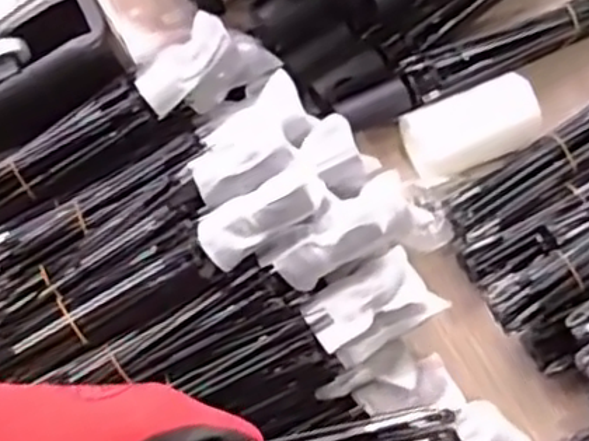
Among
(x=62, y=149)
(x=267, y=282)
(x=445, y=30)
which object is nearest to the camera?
(x=267, y=282)

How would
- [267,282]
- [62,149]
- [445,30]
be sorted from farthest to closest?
[445,30] > [62,149] > [267,282]

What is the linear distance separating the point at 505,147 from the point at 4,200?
402mm

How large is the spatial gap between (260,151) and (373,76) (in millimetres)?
152

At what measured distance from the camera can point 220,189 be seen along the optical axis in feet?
1.97

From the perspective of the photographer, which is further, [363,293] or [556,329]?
[556,329]

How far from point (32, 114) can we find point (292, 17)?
0.22 meters

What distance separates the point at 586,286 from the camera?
24.84 inches

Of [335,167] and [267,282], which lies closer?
[267,282]

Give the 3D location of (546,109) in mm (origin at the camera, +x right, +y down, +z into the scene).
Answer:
(213, -94, 727)

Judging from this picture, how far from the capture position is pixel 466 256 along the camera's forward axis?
0.69 metres

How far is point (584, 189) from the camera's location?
69.4 centimetres

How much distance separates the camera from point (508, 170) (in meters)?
0.69

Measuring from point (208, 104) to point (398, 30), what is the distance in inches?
6.65

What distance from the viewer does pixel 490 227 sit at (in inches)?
26.91

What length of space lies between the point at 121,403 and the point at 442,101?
0.45m

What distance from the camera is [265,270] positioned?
0.58 meters

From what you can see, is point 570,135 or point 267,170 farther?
point 570,135

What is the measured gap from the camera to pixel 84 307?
596 mm

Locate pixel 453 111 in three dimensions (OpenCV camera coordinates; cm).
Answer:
(12.7, -8.8, 68.3)

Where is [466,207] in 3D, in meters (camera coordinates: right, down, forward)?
(0.137, -0.010, 0.683)

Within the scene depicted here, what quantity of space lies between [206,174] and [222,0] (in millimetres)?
214

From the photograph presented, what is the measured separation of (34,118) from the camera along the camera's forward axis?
672 millimetres
